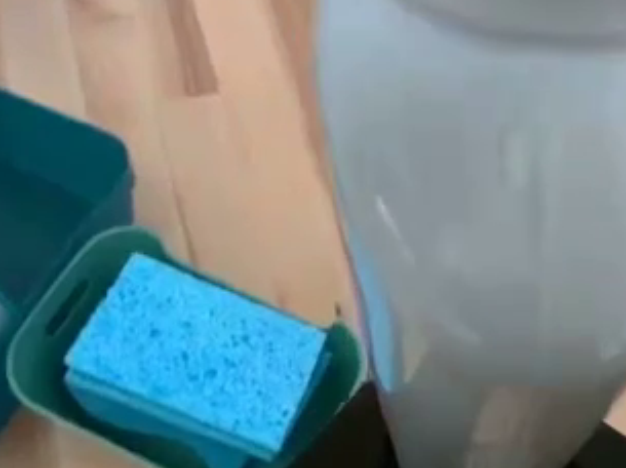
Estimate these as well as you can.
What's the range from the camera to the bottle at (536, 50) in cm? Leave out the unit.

5.2

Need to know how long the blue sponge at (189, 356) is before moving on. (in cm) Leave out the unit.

10.5

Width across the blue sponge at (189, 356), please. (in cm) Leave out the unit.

7.2

